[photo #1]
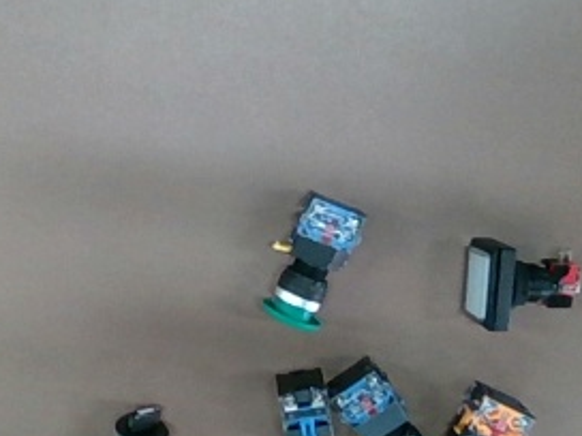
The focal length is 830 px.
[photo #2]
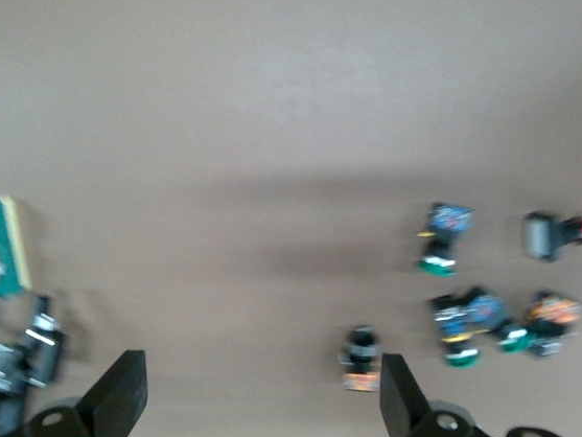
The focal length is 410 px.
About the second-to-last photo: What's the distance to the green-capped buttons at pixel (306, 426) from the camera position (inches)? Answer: 19.9
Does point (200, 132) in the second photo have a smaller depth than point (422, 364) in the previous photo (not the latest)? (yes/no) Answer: Yes.
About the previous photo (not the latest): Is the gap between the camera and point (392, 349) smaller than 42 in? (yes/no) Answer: Yes.
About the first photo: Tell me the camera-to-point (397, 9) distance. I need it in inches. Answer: 19.4
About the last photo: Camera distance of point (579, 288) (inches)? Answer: 18.3
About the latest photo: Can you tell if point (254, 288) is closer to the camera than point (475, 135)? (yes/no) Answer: No.
